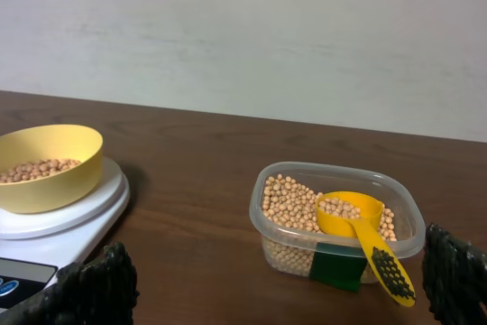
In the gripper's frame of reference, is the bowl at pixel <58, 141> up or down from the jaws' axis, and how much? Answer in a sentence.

For the arm to point straight at the bowl at pixel <58, 141>, its up/down shift in the tool frame is 0.051 m down.

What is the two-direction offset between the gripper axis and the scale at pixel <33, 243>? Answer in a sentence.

Move the gripper 0.222 m left and 0.112 m down.

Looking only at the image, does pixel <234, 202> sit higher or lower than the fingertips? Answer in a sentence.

Pixel <234, 202> is higher in the image.

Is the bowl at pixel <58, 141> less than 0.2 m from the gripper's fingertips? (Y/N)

N

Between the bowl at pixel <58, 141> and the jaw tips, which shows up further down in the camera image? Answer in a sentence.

The jaw tips are further down in the camera image.

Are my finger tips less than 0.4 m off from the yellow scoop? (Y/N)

Y

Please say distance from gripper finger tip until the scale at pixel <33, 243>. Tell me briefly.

0.286 m, roughly.

